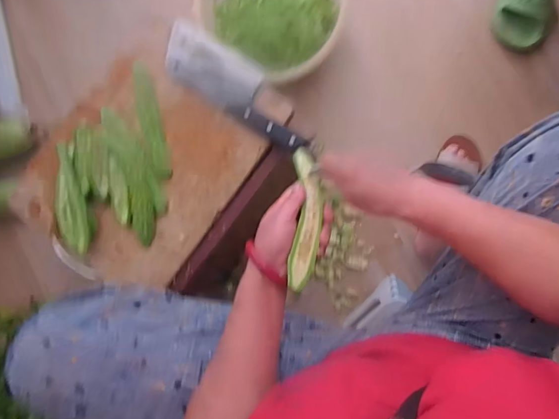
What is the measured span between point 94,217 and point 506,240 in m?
0.577

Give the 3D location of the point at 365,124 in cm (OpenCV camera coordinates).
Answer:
(18.8, -18.4, 81.6)

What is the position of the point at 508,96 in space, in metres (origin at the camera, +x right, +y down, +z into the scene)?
(0.455, -0.225, 0.711)

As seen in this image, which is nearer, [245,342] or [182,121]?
[245,342]

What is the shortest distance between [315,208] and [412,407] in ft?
0.841

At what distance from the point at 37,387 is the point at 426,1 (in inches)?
34.85

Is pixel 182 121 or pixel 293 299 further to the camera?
pixel 293 299

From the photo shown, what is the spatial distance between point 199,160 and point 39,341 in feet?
1.010

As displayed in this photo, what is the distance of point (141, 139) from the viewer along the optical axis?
634 millimetres

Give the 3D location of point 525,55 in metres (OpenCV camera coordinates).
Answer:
(0.494, -0.310, 0.715)

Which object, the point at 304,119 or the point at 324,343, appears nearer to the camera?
the point at 324,343

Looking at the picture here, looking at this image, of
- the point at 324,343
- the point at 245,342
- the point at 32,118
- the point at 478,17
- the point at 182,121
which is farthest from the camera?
the point at 32,118

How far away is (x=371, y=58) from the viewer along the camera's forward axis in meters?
0.808

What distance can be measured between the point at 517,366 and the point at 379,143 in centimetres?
58.5

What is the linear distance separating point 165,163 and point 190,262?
0.521 ft

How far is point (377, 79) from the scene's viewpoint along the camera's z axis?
807mm

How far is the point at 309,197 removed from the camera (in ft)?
1.584

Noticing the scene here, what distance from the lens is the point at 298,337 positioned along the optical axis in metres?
0.544

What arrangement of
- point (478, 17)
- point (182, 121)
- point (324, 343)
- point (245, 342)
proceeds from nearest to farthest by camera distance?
1. point (245, 342)
2. point (324, 343)
3. point (182, 121)
4. point (478, 17)

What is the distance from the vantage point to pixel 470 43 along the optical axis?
0.742m

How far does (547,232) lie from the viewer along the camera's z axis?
338 mm

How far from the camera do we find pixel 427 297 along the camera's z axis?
18.29 inches

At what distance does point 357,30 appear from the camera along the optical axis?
2.643ft
